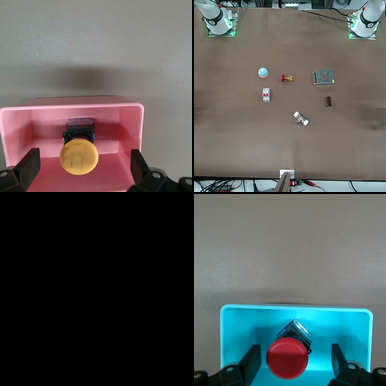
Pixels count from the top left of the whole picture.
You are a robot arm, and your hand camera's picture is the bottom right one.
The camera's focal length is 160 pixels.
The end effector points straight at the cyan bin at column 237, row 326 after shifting 6.5 cm left and 2.4 cm up.
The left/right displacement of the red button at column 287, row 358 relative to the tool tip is 0.6 cm left.
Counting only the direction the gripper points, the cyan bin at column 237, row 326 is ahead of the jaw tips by 0.7 cm.
